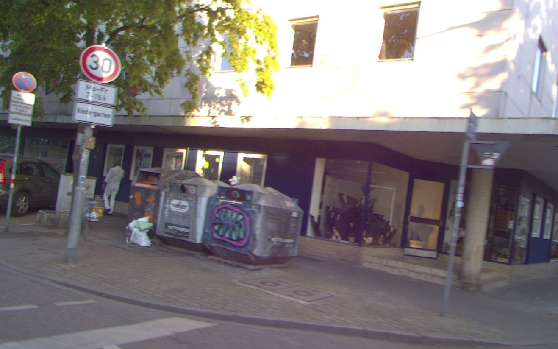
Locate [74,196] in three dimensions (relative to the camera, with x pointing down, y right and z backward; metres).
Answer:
(0.50, -4.62, -10.18)

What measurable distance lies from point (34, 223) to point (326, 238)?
7.91 metres

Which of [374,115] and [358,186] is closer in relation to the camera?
[374,115]

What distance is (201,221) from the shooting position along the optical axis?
9.11m

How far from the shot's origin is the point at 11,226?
36.9 ft

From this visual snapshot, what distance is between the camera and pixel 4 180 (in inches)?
483

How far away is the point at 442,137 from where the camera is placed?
8.60 meters

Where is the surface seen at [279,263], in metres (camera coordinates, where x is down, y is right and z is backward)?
(1.88, 0.03, -9.06)

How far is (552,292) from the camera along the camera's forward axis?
1060cm

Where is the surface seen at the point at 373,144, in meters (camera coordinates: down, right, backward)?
(-0.76, 2.48, -10.79)

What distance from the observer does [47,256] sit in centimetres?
793

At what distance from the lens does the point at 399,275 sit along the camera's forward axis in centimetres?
989

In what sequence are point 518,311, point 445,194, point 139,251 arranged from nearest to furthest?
point 518,311 < point 139,251 < point 445,194

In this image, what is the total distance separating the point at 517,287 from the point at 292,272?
21.9 ft

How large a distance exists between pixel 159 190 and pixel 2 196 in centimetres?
501

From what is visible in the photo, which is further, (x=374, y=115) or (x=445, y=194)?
(x=445, y=194)

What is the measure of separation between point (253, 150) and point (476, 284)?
7521 millimetres

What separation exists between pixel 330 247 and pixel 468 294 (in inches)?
151

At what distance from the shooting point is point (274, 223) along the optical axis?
8448mm

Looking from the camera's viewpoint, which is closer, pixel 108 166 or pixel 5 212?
pixel 5 212

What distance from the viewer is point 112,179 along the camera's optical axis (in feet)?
50.9

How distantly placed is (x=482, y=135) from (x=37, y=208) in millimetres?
13184

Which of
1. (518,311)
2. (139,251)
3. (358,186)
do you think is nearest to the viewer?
(518,311)
